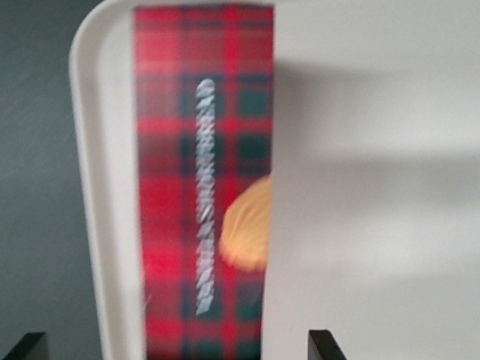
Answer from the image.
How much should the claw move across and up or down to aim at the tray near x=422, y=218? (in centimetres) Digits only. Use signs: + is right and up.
12.4, 2.8
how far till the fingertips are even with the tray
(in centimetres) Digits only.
7.1
